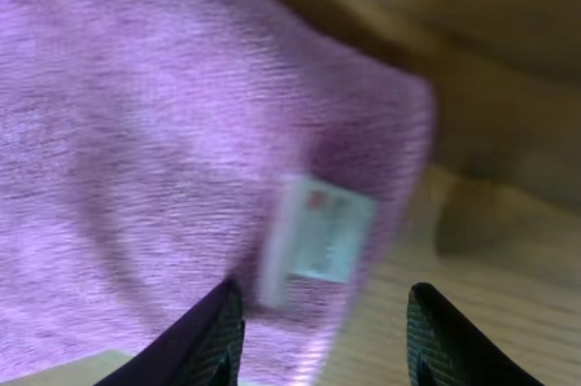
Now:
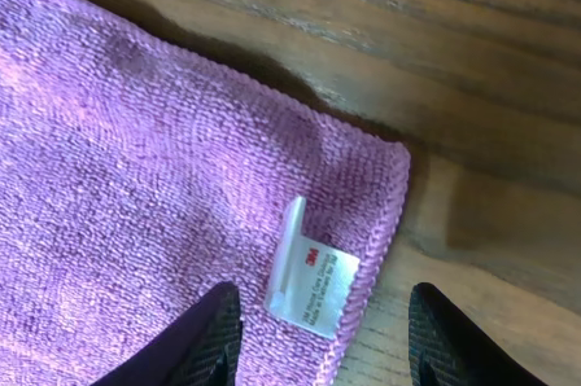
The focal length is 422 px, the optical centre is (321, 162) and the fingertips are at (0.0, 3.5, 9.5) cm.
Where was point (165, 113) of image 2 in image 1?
[125, 3]
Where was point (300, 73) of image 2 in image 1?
out of view
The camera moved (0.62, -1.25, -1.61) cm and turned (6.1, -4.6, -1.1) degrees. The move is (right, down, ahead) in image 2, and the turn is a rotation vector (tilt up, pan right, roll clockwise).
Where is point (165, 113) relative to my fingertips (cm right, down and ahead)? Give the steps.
In image 1: (125, 3)
Lens distortion: small
Without the rotation = (125, 3) rotated by (-6.1, 4.6, 1.1) degrees = (173, 54)
Disparity in y = 54 - 113 = -59 px
Pixels from centre = 54 - 162 = -108 px
Depth = (focal length * move down - pixels from centre * move ahead) / disparity = (422 * (-1.25) - (-108) * (-1.61)) / (-59) = (-527.5 - 173.88) / (-59) = -701.38 / (-59) = 11.9 cm
Right of the camera = (x - centre x) * depth / focal length = (165 - 321) * 11.9 / 422 = -4.4 cm
Down from the camera = (y - centre y) * depth / focal length = (113 - 162) * 11.9 / 422 = -1.4 cm
From the fingertips = (right, down, depth) - fingertips = (-4.4, -1.4, 11.9) - (0.0, 3.5, 9.5) = (-4.4, -4.9, 2.4) cm
Is that point where the fingertips would close? no
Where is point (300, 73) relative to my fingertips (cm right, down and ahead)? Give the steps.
In image 1: out of view, so can't triangulate
Depth by eye ≈ 10.6 cm
Right of the camera = (x - centre x) * depth / focal length = (300 - 321) * 10.6 / 422 = -0.5 cm
Down from the camera = (y - centre y) * depth / focal length = (73 - 162) * 10.6 / 422 = -2.2 cm
From the fingertips = (right, down, depth) - fingertips = (-0.5, -2.2, 10.6) - (0.0, 3.5, 9.5) = (-0.5, -5.7, 1.1) cm
Is that point where the fingertips would close? no
